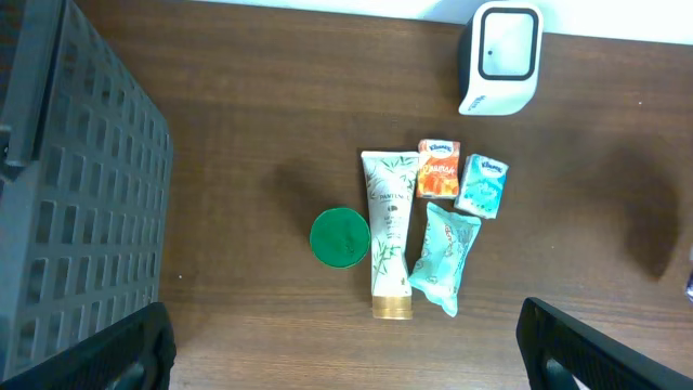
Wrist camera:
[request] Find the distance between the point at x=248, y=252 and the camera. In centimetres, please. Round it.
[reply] Looks like 45 centimetres.
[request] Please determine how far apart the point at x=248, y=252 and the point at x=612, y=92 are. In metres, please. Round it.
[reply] It's about 0.58 metres.
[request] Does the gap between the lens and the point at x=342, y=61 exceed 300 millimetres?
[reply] yes
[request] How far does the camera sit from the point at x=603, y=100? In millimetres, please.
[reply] Close to 518 millimetres.
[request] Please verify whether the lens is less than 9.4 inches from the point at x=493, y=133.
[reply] no
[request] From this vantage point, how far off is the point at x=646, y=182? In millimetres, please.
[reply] Estimated at 503 millimetres.
